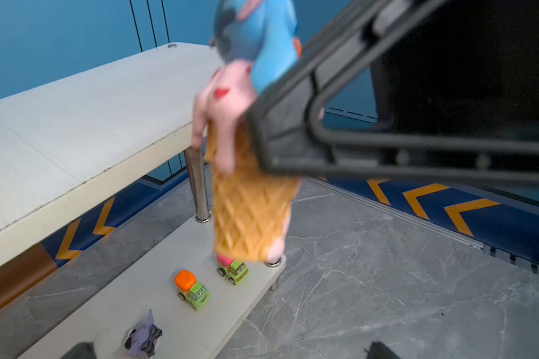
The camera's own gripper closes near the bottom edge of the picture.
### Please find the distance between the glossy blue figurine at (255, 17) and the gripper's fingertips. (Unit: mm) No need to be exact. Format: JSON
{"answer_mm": 96}

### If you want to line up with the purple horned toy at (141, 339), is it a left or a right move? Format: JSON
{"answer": "left"}

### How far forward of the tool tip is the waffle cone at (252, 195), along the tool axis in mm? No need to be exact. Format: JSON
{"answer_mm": 6}

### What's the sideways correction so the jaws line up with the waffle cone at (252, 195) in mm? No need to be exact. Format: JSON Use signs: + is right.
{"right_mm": 6}

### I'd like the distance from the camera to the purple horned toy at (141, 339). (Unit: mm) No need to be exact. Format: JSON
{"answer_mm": 338}

